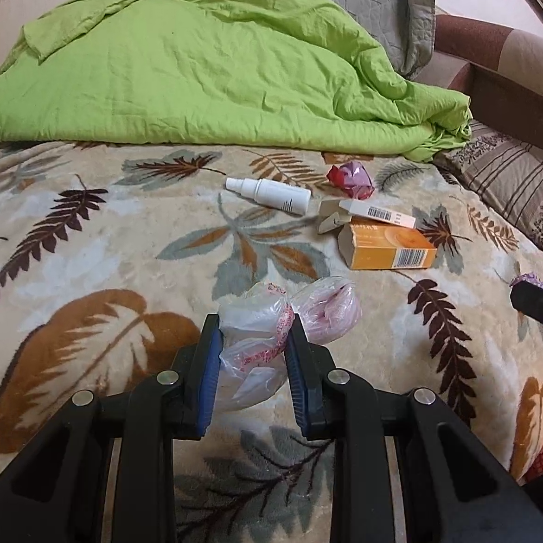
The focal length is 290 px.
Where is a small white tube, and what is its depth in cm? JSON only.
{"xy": [274, 194], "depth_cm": 31.3}
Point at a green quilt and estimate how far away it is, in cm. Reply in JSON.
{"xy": [150, 56], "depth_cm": 42.9}
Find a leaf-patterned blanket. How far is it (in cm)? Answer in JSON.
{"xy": [47, 271], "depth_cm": 19.8}
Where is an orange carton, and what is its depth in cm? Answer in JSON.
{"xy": [367, 246], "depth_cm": 25.3}
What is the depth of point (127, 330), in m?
0.17
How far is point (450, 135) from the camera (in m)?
0.54
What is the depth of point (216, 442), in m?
0.12
